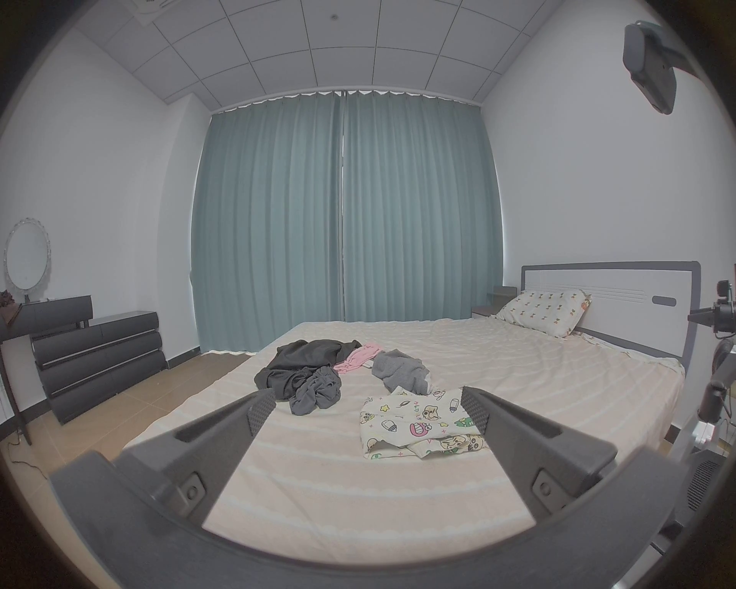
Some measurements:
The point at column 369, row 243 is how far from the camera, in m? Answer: about 1.803 m
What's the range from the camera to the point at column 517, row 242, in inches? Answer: about 63.0 in
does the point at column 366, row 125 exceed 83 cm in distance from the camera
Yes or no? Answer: yes
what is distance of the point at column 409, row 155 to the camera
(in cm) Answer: about 173.0 cm
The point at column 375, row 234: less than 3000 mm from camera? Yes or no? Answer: yes
